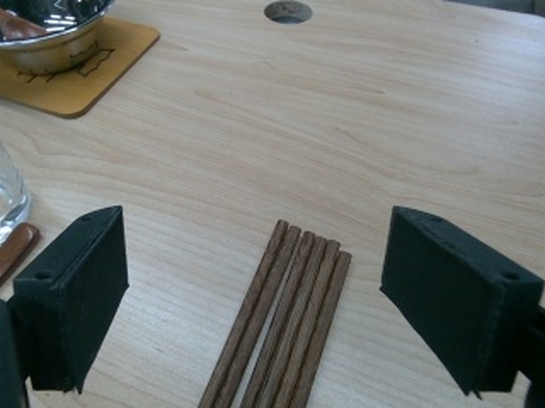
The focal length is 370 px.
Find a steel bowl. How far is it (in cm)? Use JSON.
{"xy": [50, 53], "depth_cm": 29.1}
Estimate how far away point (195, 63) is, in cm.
32.9
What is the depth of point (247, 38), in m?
0.352
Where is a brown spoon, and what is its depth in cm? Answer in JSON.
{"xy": [17, 28], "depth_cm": 30.9}
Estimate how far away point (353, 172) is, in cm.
25.0
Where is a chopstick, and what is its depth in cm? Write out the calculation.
Pixel: (295, 335)
Opposite edges: (240, 312), (323, 347)
Apparent size = sqrt((323 - 240)^2 + (347 - 312)^2) = 90 px
Actual size: about 4.3 cm
Depth = focal length * actual size / apparent size = 370 * 4.3 / 90 = 17.7 cm
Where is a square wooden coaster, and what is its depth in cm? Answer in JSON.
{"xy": [65, 92], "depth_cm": 30.2}
